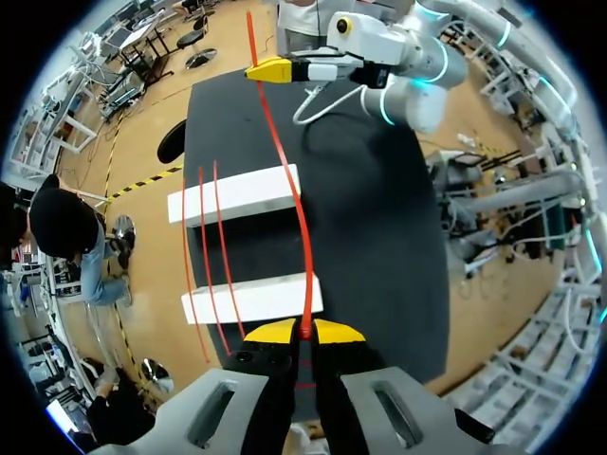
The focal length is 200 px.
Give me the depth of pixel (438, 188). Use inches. approximately 41.4 in
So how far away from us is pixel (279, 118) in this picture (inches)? approximately 19.1 in
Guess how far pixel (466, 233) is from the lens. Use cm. approximately 104.0 cm
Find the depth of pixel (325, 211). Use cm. approximately 47.5 cm
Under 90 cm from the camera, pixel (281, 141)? yep
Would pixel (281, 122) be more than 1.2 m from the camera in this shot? nope
